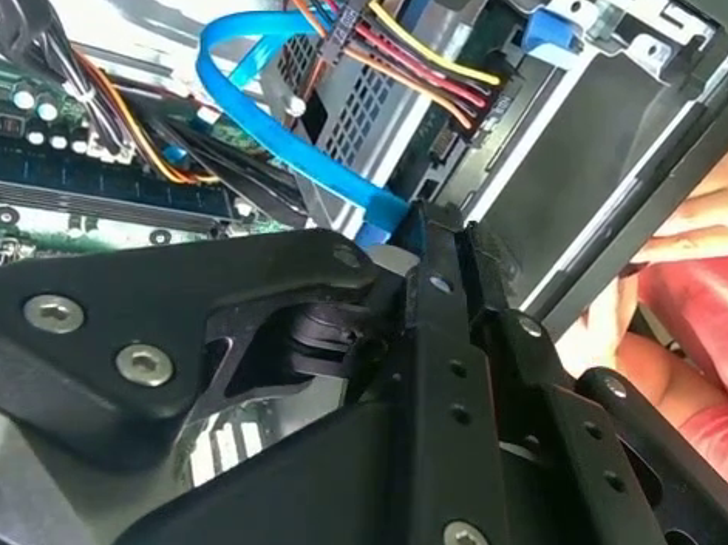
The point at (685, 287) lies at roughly 28 inches from the camera.
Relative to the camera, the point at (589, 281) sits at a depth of 9 inches.
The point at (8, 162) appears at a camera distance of 11 inches.
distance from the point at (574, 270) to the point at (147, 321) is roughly 7 inches
